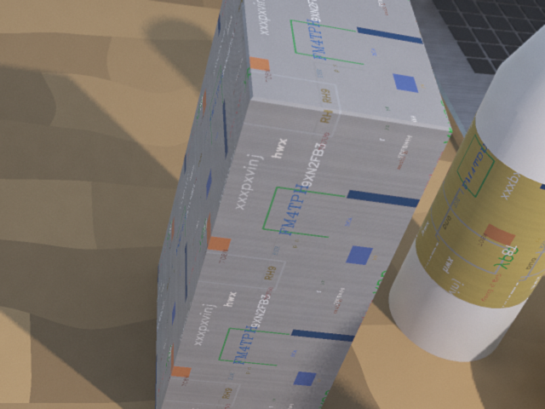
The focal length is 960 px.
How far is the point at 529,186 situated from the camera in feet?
1.283

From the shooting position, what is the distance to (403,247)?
1.691 ft

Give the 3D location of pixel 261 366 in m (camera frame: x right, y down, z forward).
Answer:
(-0.004, 0.062, 0.369)

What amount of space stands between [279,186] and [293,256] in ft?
0.108

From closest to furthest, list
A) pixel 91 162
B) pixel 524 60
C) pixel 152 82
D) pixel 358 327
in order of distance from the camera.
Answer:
pixel 358 327, pixel 524 60, pixel 91 162, pixel 152 82

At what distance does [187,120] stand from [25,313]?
6.68 inches

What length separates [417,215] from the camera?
53.8 centimetres

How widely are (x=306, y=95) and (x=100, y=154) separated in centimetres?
24.4

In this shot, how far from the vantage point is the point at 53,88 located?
21.29 inches

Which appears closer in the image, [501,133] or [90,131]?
[501,133]

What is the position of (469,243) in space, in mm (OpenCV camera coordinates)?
(86, 17, 420)

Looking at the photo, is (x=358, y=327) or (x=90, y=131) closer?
(x=358, y=327)

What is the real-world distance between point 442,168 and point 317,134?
11.74 inches

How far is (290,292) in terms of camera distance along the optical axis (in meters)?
0.340

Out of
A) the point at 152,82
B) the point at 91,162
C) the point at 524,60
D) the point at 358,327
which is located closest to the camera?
the point at 358,327

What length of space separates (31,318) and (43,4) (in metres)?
0.251

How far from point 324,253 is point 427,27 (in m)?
0.382

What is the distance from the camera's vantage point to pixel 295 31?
1.026 feet

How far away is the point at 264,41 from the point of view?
0.997 feet

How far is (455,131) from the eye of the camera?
0.598m

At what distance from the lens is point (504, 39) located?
0.684m

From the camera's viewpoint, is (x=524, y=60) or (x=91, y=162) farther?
(x=91, y=162)

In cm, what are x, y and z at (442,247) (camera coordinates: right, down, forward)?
(7.6, 1.9, 43.3)
